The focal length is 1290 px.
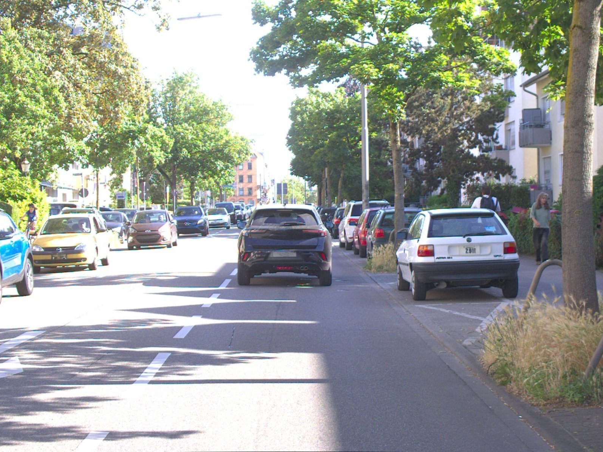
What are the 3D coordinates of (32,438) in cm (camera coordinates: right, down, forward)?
(-173, 136, 828)

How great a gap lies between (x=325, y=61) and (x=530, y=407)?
2354 cm

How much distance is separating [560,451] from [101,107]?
43.7 m

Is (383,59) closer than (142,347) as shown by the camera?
No

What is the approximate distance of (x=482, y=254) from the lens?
63.7 ft

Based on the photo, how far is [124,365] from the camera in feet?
39.3

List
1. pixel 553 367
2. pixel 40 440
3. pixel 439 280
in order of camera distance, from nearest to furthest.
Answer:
pixel 40 440
pixel 553 367
pixel 439 280

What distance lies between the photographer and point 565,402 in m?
9.67

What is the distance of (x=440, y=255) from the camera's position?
64.0 ft

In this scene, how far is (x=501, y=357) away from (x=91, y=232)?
848 inches

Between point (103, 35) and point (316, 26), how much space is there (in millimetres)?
19305

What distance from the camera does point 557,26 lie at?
561 inches

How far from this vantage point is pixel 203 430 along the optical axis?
8.72 m

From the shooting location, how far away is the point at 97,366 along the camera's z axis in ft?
39.0

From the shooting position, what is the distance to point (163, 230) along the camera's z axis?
48438 millimetres

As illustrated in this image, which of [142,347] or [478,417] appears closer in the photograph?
[478,417]

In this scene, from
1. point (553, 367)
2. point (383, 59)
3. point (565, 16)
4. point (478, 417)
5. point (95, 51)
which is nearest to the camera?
point (478, 417)

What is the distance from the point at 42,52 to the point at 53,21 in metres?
8.46

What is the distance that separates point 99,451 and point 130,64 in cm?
3785

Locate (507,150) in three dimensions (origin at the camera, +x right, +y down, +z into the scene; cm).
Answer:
(1245, -452, 7810)

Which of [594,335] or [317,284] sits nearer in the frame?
[594,335]

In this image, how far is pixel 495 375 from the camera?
456 inches

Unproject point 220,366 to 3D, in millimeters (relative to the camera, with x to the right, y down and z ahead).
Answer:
(-764, 1309, 12114)
